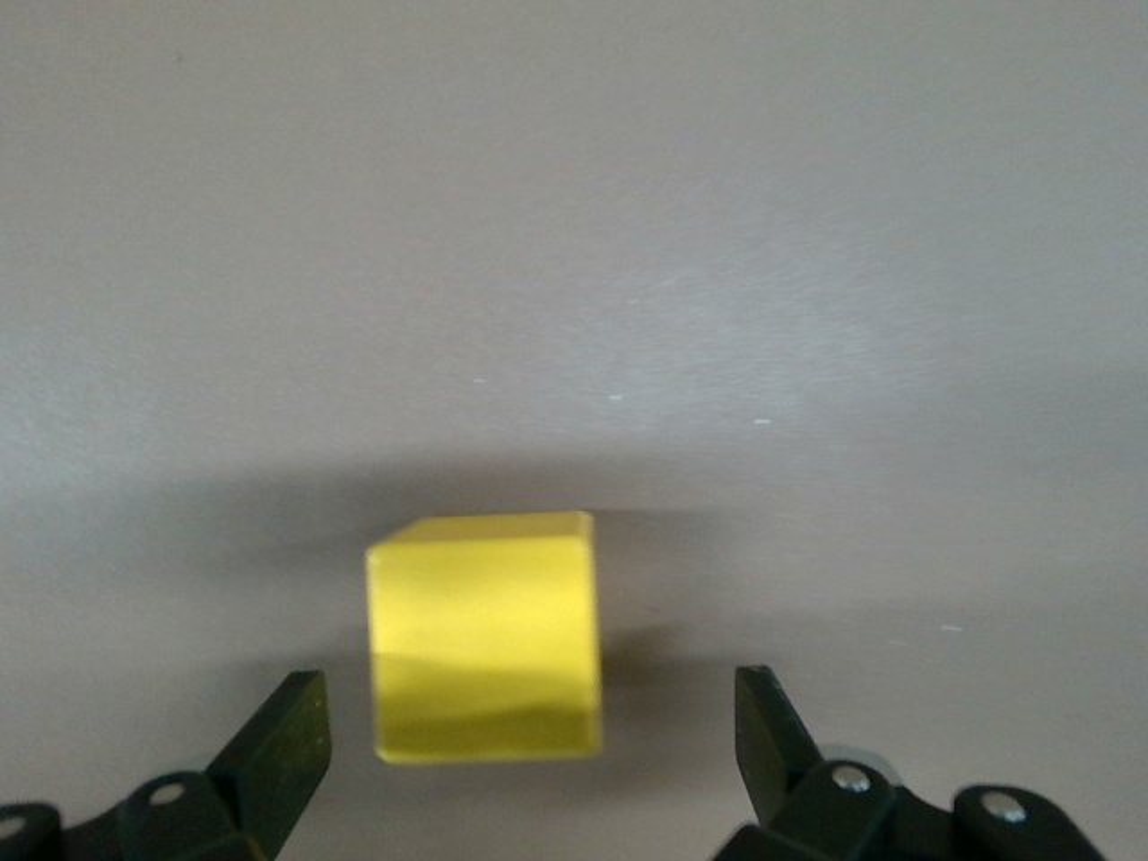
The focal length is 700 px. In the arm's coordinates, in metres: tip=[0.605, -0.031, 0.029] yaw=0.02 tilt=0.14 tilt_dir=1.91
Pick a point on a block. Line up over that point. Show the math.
Block: pixel (481, 639)
Spot straight below the gripper: (532, 686)
Gap right in the image ~ -0.011 m
Gap up in the image ~ 0.014 m
Image right, in the arm's axes = (cos(yaw), sin(yaw)) = (cos(0.02), sin(0.02)) = (1.000, 0.020)
Image up, in the arm's axes = (-sin(yaw), cos(yaw)) = (-0.020, 1.000)
Move = gap right * image right + gap up * image up = -0.011 * (1.000, 0.020) + 0.014 * (-0.020, 1.000) = (-0.011, 0.014) m
Goal = tip + move = (0.605, -0.031) + (-0.011, 0.014) = (0.594, -0.017) m
Distance to move = sqrt((-0.011)**2 + 0.014**2) = 0.018 m
Already lined up (within 0.02 m)? 0.018 < 0.02, so yes
